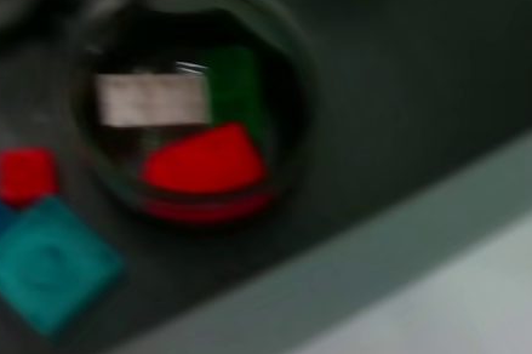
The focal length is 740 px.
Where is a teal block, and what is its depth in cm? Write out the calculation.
Position in the image: (50, 264)
Edges: (9, 225), (90, 306)
Size in the image = sqrt((90 - 9)**2 + (306 - 225)**2) = 115 px
Physical size ~ 3.5 cm
Distance from the camera = focal length * physical size / size in the image = 740 * 3.5 / 115 = 22.5 cm
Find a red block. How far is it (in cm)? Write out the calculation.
Position in the image: (24, 175)
Edges: (21, 148), (28, 205)
Size in the image = sqrt((28 - 21)**2 + (205 - 148)**2) = 57 px
Physical size ~ 1.9 cm
Distance from the camera = focal length * physical size / size in the image = 740 * 1.9 / 57 = 24.7 cm
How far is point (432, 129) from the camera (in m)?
0.275
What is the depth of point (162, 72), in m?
0.253
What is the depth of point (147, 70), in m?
0.252
